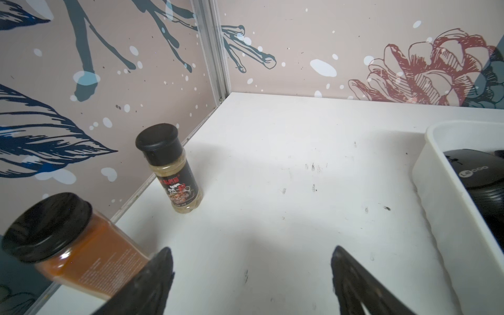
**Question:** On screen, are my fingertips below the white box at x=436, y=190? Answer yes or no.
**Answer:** yes

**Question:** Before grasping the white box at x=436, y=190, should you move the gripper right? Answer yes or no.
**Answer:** yes

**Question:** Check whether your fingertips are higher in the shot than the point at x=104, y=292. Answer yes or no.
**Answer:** yes

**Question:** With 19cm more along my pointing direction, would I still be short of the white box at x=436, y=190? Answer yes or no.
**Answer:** no

